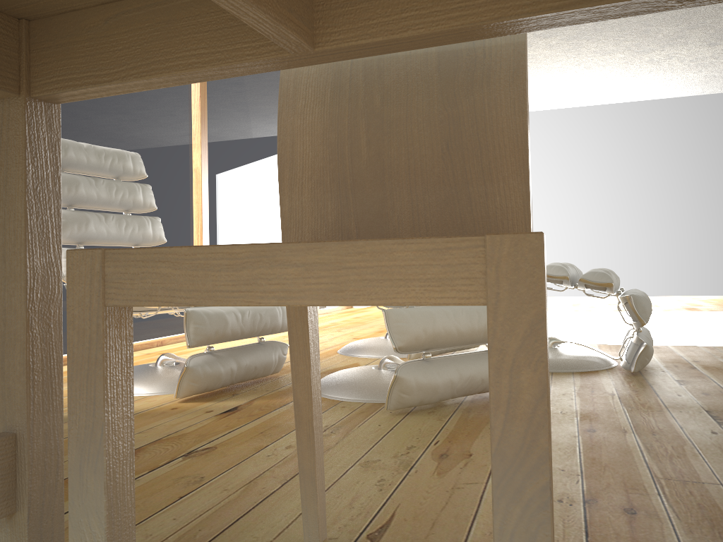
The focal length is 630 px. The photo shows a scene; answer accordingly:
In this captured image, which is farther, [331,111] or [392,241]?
[331,111]

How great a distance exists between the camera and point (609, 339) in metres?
3.45

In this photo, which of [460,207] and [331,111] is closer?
[460,207]

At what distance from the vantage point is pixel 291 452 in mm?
1429

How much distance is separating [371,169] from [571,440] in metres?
0.96

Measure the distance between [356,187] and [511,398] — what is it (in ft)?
1.63

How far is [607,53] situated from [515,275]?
6357mm

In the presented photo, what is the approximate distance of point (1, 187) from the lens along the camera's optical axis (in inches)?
29.4

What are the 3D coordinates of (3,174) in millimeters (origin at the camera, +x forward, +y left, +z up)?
(745, 426, 92)

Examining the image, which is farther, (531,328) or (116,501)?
(116,501)

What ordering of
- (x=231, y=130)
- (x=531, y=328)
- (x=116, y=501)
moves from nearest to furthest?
(x=531, y=328)
(x=116, y=501)
(x=231, y=130)

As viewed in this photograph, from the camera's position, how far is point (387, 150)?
2.82 ft

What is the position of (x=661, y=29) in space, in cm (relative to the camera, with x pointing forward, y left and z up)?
(545, -261, 194)

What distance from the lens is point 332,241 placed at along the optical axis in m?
0.48

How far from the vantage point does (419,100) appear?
852mm

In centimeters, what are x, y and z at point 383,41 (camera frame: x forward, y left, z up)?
(59, -2, 20)

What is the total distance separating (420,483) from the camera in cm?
121

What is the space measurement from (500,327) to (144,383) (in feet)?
6.52

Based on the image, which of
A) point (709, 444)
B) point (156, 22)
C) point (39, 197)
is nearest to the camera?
point (156, 22)

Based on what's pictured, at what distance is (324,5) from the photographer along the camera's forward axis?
604 mm

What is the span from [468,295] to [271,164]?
474 cm

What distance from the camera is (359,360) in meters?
2.86

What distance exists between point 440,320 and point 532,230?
101cm
